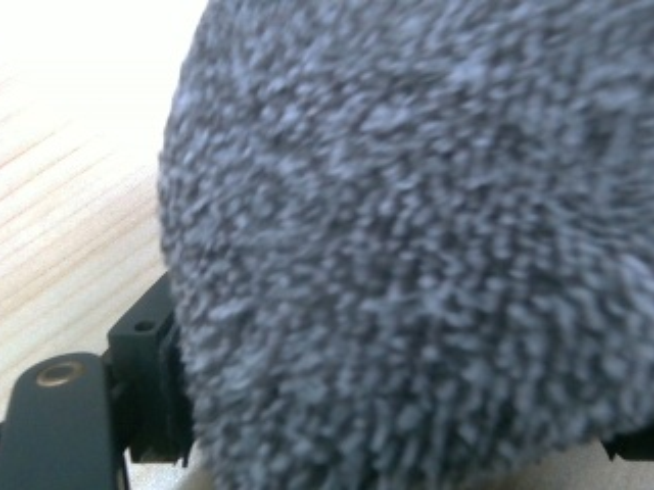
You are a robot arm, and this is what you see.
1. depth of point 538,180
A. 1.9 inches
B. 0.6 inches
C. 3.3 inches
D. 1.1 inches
A. 1.9 inches
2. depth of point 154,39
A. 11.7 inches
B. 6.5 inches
B. 6.5 inches
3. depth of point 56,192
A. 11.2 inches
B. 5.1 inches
B. 5.1 inches
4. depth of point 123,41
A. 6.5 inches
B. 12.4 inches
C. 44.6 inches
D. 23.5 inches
A. 6.5 inches
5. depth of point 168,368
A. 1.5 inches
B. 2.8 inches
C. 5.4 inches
B. 2.8 inches
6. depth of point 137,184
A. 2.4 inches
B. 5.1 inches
B. 5.1 inches
